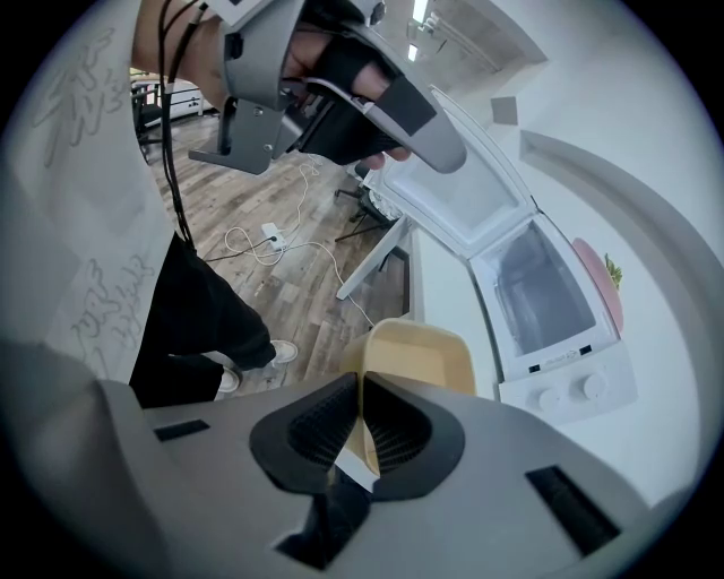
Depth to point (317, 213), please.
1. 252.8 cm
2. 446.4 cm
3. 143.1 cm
3
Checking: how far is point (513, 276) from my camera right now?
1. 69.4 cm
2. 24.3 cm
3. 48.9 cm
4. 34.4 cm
3
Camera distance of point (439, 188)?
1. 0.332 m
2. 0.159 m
1
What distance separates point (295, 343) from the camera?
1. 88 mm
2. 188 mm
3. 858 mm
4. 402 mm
3
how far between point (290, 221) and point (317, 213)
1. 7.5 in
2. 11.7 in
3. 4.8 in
2
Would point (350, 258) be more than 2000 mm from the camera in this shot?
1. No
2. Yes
1
